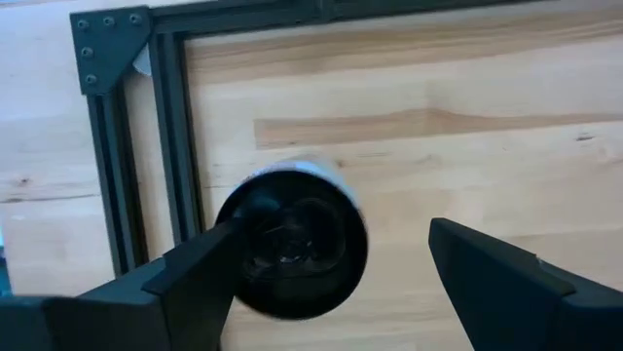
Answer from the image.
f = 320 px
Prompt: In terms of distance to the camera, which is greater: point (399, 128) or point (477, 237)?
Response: point (399, 128)

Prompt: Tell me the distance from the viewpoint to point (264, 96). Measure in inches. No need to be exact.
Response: 10

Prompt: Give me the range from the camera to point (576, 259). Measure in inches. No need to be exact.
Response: 10

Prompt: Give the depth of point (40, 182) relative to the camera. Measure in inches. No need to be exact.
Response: 11

